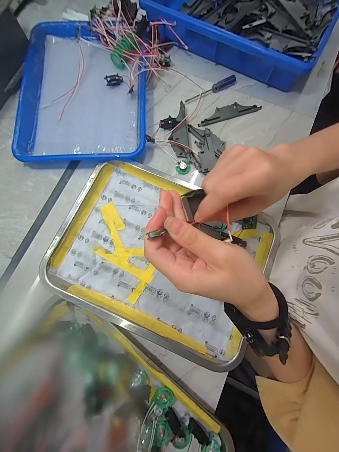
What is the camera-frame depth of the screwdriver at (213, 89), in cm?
37.4
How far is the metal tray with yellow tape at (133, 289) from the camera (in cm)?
30.8
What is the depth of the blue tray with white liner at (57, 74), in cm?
36.6
